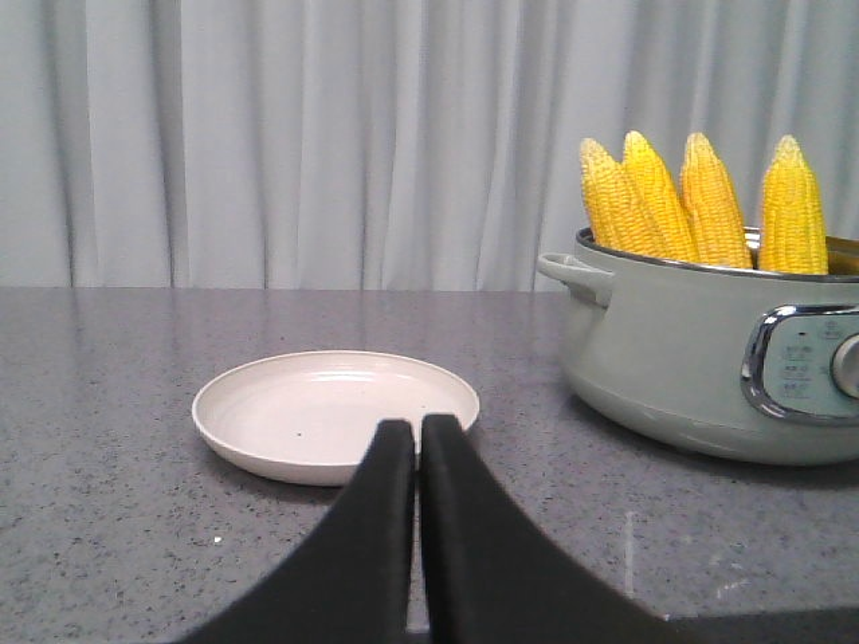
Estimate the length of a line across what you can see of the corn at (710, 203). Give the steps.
Actual size ≈ 4.3 cm
Edges: (686, 210), (736, 196)
Apparent size = √((736 − 686)² + (210 − 196)²) = 52 px
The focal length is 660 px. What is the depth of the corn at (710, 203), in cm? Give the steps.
Distance = focal length × actual size / apparent size = 660 × 4.3 / 52 = 54.6 cm
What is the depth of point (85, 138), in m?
0.839
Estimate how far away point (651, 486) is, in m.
0.420
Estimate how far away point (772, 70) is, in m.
0.910
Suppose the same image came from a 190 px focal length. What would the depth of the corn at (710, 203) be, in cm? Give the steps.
Distance = focal length × actual size / apparent size = 190 × 4.3 / 52 = 15.7 cm
